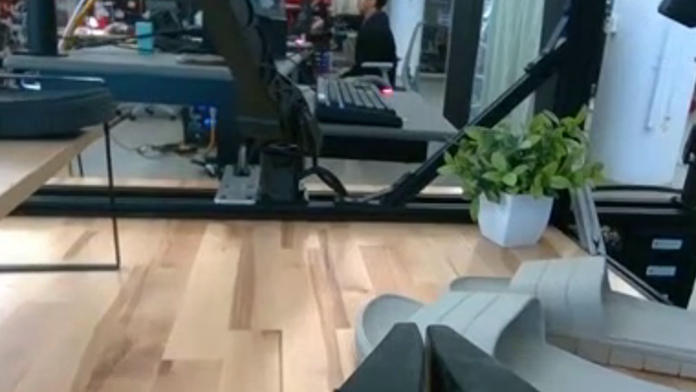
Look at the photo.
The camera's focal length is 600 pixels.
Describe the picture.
A robot gripper reaches toward a pair of grey slides on a table, with a small potted plant behind them and a cluttered workspace in the background.

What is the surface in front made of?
It is a light wood tabletop with a plank pattern.

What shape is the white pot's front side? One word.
Trapezoid

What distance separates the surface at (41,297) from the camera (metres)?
0.512 m

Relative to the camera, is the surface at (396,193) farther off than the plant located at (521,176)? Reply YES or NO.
YES

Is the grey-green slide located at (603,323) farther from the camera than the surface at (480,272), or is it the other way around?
the surface at (480,272)

